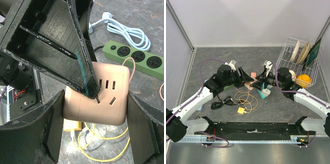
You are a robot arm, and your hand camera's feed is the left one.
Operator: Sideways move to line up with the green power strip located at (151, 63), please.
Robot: right 13.5 cm
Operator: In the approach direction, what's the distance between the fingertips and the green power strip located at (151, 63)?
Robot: around 17.5 cm
